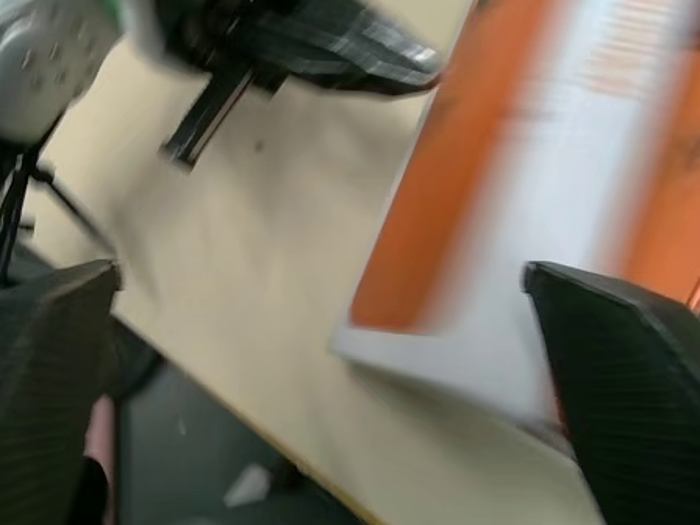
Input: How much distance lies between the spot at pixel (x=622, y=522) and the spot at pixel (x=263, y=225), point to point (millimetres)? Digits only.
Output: 226
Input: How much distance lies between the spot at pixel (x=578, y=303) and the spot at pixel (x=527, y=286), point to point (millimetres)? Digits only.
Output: 20
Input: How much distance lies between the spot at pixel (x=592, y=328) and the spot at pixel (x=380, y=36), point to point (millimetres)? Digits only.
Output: 128
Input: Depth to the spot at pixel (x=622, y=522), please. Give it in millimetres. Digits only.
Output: 80
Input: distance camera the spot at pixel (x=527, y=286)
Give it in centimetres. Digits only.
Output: 11.0
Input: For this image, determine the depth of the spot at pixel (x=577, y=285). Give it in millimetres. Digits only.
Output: 92
